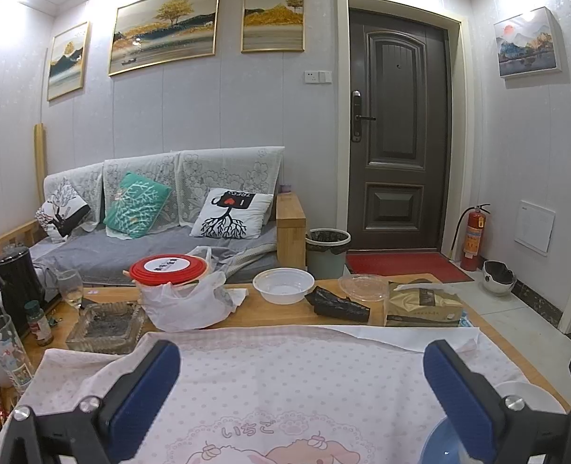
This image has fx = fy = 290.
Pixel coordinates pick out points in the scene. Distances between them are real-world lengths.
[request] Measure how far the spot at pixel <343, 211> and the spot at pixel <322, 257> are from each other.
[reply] 1.6 ft
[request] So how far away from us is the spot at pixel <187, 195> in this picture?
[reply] 5.6 ft
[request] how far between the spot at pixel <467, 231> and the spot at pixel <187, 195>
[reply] 6.5 ft
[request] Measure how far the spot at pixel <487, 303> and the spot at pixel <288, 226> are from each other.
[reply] 4.3 ft
